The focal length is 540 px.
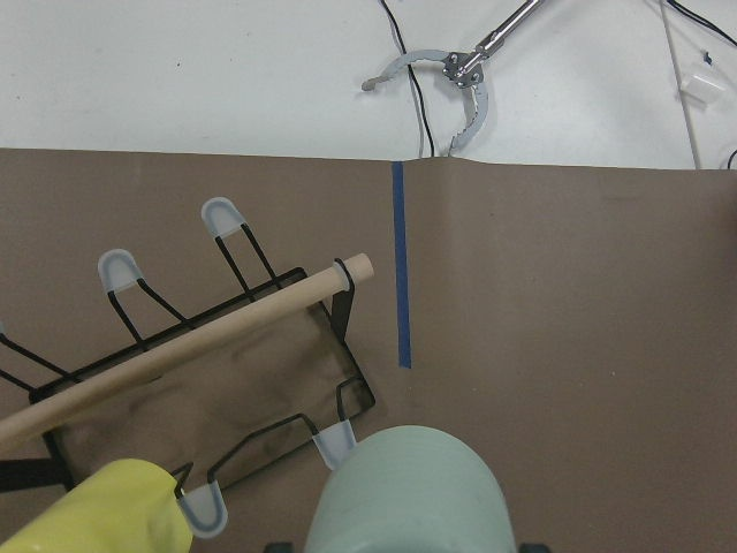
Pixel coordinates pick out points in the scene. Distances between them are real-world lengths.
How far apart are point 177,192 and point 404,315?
225 mm

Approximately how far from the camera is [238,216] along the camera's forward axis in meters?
0.31

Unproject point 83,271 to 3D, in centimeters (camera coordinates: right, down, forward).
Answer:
(-23.5, -0.7, 44.0)

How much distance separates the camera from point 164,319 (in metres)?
0.43

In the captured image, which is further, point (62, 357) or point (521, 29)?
point (521, 29)

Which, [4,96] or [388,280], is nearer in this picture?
[388,280]

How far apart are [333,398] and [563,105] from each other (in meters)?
0.48

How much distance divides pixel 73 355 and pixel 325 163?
0.27 metres

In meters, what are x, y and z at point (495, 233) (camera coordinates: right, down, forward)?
(0.117, -0.043, 0.493)

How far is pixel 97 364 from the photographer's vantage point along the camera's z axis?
416 millimetres

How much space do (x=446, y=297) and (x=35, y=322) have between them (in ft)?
1.10

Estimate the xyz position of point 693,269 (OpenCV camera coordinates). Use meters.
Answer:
(0.307, -0.010, 0.505)

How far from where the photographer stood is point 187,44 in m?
0.64

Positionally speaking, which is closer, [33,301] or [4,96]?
[33,301]

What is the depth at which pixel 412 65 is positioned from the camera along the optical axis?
0.66 metres

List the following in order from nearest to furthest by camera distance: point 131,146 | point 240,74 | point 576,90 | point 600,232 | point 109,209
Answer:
point 109,209, point 600,232, point 131,146, point 240,74, point 576,90

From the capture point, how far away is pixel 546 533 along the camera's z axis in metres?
0.42

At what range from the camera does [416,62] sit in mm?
663

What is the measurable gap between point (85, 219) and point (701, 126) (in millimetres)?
716

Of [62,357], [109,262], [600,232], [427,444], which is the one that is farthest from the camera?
[600,232]

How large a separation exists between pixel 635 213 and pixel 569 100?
0.745ft

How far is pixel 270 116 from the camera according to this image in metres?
0.62

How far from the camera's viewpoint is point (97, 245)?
1.469ft
